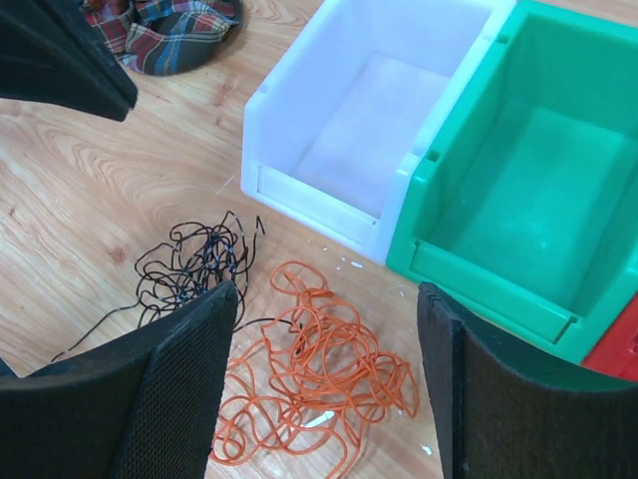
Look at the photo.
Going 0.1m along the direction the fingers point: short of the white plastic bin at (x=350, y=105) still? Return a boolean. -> true
